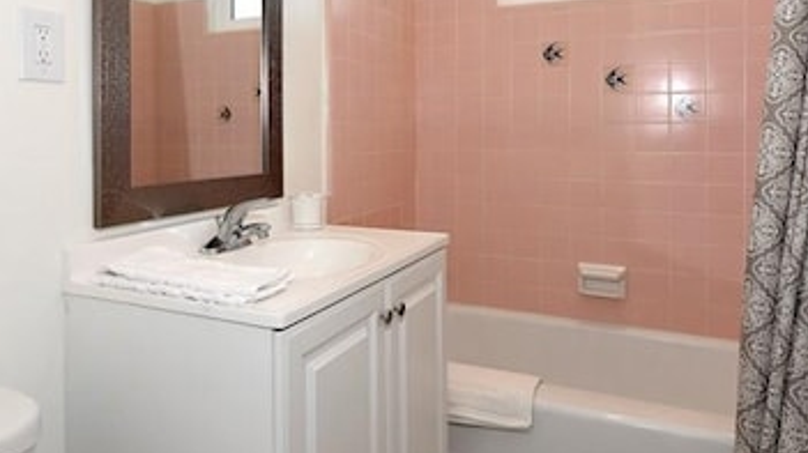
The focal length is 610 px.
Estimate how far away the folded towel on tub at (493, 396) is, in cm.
179.4
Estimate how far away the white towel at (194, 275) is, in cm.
110.1
